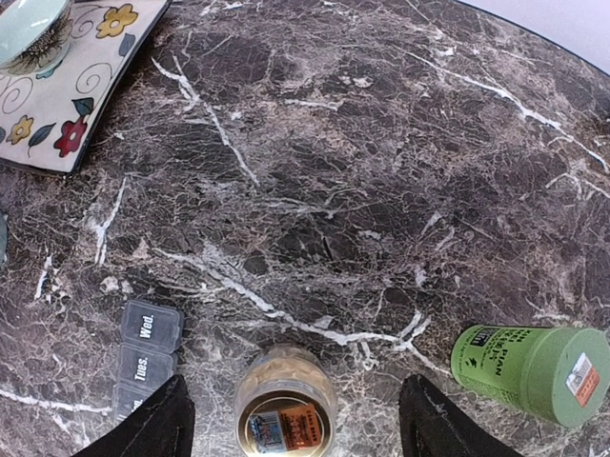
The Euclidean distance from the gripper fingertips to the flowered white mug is 12.8 inches.
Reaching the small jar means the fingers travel 0.2 inches left, 0.7 inches down and 0.5 inches forward.
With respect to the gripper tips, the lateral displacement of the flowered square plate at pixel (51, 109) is 9.1 inches left.
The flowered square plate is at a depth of 9.3 inches.
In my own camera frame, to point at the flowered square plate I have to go up.
